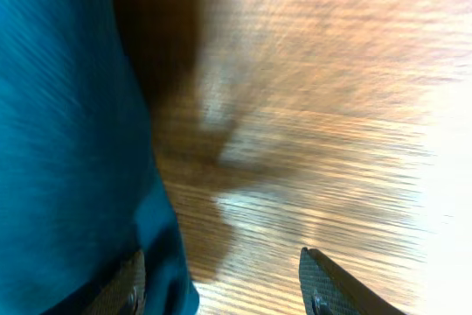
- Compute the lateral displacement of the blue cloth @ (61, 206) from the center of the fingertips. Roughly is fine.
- left by 4 cm
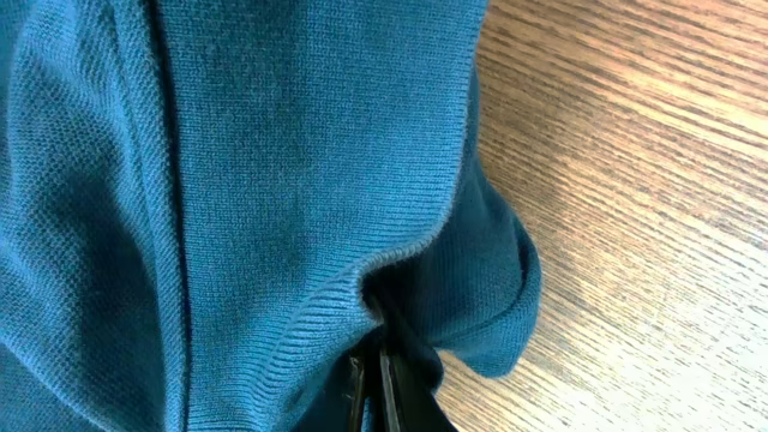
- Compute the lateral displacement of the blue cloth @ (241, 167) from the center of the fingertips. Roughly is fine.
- left by 3 cm
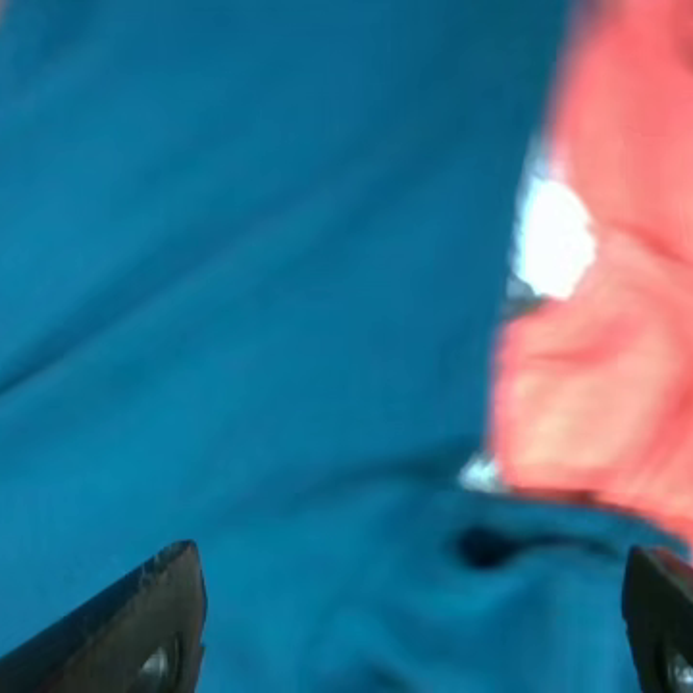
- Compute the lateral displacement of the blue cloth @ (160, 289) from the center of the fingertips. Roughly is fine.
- left by 13 cm
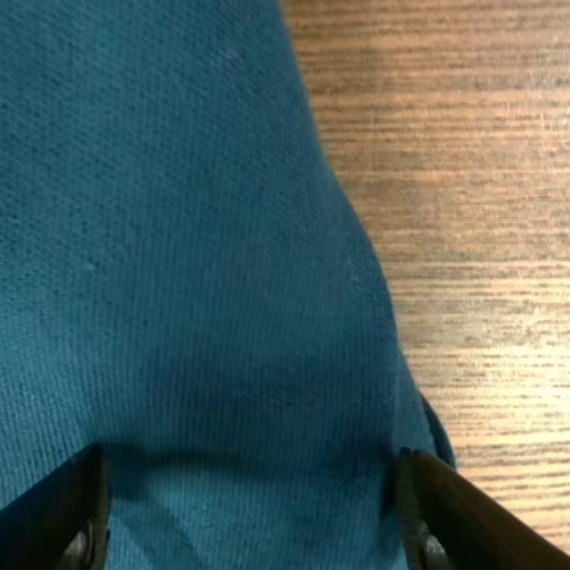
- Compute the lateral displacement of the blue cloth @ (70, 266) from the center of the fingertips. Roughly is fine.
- left by 4 cm
